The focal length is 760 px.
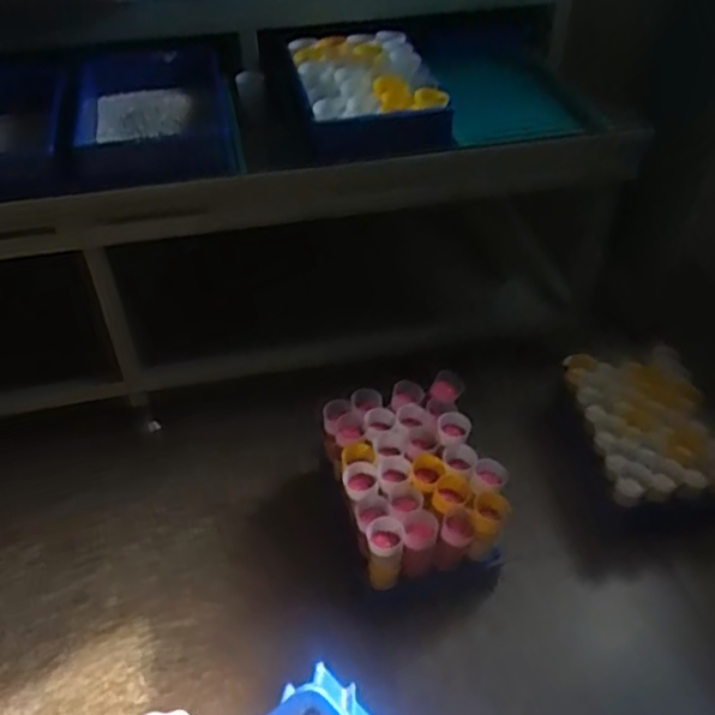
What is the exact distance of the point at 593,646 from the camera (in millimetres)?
1446

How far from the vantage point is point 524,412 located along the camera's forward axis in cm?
163.6

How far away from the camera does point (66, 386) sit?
1562 millimetres

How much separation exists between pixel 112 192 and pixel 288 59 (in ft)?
1.579

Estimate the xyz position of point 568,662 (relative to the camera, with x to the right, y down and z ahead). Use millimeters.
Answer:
(400, 580, 1435)

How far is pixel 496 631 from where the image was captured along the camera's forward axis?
1.432 meters

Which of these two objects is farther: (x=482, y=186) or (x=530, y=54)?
(x=530, y=54)

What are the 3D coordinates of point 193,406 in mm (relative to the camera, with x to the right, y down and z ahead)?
(-368, 109, 1699)

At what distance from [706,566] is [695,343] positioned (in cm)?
48.1

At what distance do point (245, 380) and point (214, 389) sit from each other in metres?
0.072

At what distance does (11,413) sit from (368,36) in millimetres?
1058

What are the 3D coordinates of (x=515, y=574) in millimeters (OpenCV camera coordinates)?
(307, 421, 1471)

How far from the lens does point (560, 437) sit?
157.4 centimetres

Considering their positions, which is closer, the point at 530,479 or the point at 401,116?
the point at 401,116

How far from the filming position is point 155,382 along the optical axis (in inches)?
64.35

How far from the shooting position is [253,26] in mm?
1493

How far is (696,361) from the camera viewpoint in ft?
5.275

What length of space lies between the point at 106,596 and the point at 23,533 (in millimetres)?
236

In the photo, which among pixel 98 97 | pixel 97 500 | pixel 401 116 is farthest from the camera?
pixel 97 500

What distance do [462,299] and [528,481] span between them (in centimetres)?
41.5

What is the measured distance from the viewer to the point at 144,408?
1.656 metres

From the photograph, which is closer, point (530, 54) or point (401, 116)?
point (401, 116)

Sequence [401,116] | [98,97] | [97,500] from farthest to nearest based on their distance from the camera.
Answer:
[97,500]
[98,97]
[401,116]
